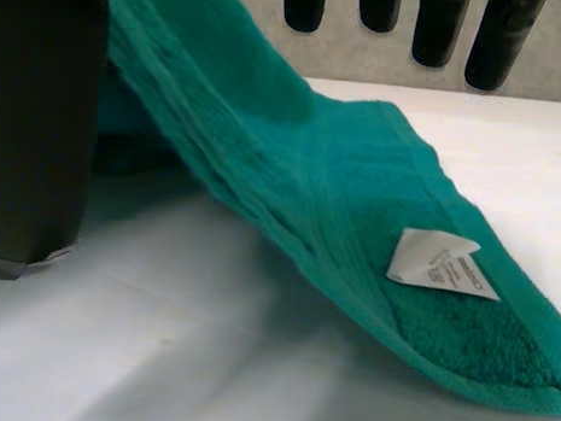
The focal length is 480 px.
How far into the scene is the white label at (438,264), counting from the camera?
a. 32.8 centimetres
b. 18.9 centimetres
b
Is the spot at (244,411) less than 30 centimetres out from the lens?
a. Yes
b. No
a
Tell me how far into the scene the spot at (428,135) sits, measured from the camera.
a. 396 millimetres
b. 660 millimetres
a
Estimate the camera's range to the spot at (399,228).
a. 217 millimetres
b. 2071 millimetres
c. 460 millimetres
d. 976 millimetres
a
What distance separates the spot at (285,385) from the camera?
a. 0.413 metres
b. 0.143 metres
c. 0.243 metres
b
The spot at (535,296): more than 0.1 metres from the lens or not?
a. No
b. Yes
b
